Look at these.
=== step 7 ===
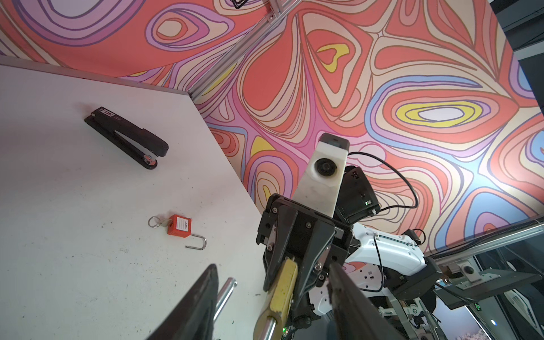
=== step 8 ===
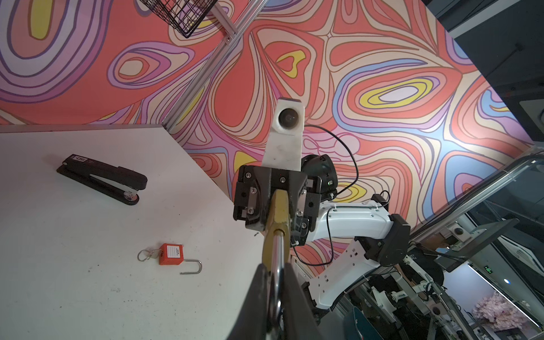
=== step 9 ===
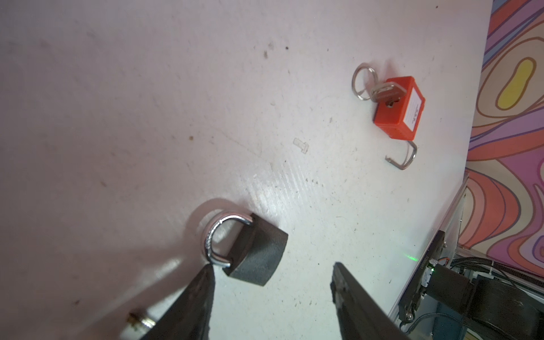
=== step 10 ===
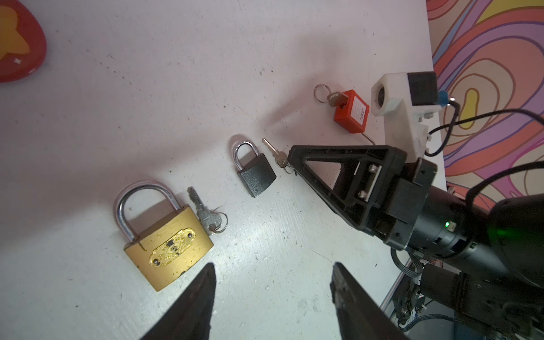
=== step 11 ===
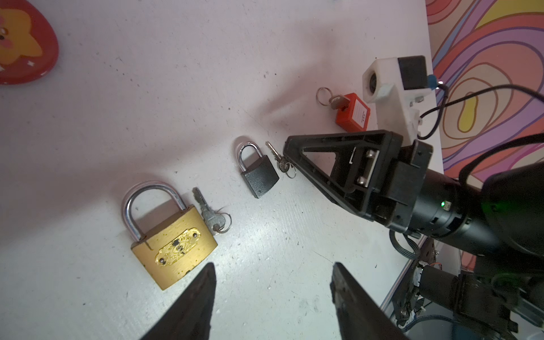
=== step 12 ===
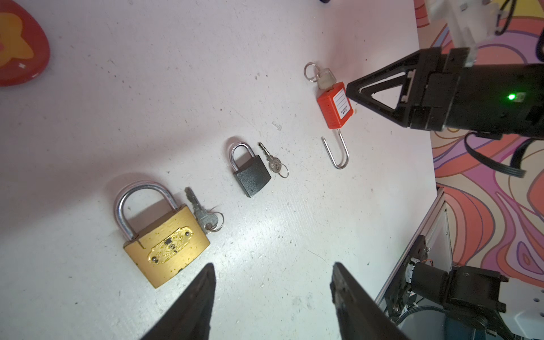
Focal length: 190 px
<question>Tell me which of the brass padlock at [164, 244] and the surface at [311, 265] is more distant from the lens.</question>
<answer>the surface at [311, 265]</answer>
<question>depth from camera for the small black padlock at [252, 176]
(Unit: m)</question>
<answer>0.191 m</answer>
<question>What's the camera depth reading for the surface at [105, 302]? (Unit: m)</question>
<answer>0.137 m</answer>
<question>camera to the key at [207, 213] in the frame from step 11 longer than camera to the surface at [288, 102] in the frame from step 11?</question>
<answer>no</answer>
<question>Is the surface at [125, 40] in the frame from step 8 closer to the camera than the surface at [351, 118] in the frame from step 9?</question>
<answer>no</answer>
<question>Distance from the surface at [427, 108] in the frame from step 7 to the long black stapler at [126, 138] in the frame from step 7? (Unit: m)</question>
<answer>0.879 m</answer>
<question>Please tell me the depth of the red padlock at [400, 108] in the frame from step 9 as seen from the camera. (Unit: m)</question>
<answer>0.155 m</answer>
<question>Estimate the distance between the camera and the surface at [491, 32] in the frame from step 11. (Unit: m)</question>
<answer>0.413 m</answer>
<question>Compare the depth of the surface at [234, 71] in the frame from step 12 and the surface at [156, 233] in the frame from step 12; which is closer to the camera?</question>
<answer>the surface at [156, 233] in the frame from step 12</answer>
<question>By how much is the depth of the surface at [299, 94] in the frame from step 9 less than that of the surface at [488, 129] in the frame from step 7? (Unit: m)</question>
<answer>0.489 m</answer>
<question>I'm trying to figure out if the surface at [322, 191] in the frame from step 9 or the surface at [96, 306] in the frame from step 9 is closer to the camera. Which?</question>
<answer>the surface at [96, 306] in the frame from step 9</answer>
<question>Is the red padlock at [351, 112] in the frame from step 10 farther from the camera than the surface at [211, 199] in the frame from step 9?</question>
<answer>yes</answer>
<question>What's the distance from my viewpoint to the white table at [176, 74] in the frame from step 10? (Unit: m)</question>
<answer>0.154 m</answer>
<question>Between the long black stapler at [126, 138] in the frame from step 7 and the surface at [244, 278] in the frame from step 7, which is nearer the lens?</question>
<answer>the long black stapler at [126, 138] in the frame from step 7</answer>
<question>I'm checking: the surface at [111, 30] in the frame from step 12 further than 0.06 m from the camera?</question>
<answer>yes</answer>
